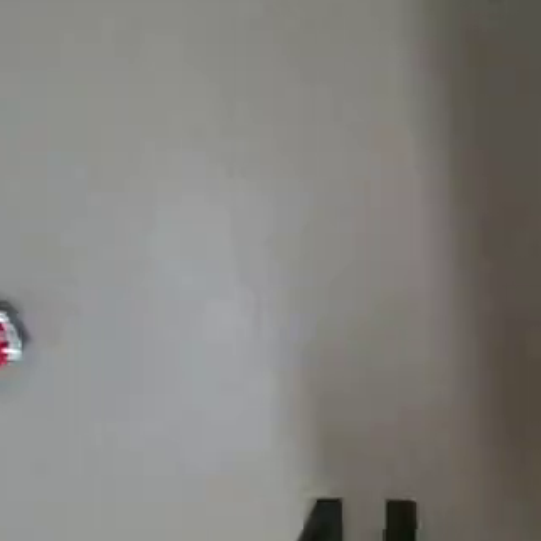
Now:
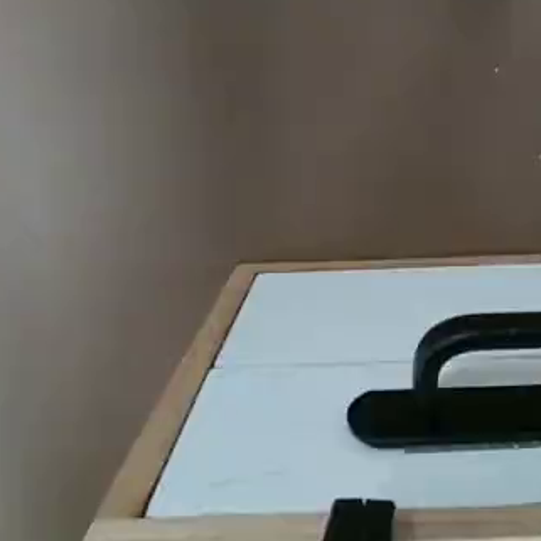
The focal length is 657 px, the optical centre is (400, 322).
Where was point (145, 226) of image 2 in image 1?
[515, 346]
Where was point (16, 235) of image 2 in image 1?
[427, 365]
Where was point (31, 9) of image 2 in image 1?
[451, 221]
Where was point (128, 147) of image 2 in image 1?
[507, 296]
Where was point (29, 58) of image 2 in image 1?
[447, 250]
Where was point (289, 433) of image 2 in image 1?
out of view
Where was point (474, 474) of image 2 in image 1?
out of view
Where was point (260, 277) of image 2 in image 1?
out of view
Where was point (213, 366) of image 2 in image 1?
out of view
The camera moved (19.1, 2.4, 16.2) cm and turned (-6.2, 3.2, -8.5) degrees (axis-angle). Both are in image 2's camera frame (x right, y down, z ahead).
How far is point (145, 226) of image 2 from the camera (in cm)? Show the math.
Same point in image 1: (515, 346)
Lens distortion: small
Corrected for the turn = (515, 346) rotated by (6.2, -3.2, 8.5) degrees = (478, 289)
Parallax in x = 478 - 145 = 333 px
Pixels from centre = 478 - 400 = 78 px
Depth = (focal length × move right - pixels from centre × move ahead) / parallax = (657 × 19.1 - 78 × 16.2) / 333 = (12548.7 - 1263.6) / 333 = 11285.1 / 333 = 33.9 cm
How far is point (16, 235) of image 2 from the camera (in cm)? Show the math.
Same point in image 1: (427, 365)
Lens distortion: small
Corrected for the turn = (427, 365) rotated by (6.2, -3.2, 8.5) degrees = (389, 295)
Parallax in x = 389 - 16 = 373 px
Pixels from centre = 389 - 400 = -11 px
Depth = (focal length × move right - pixels from centre × move ahead) / parallax = (657 × 19.1 - (-11) × 16.2) / 373 = (12548.7 - (-178.2)) / 373 = 12726.9 / 373 = 34.1 cm
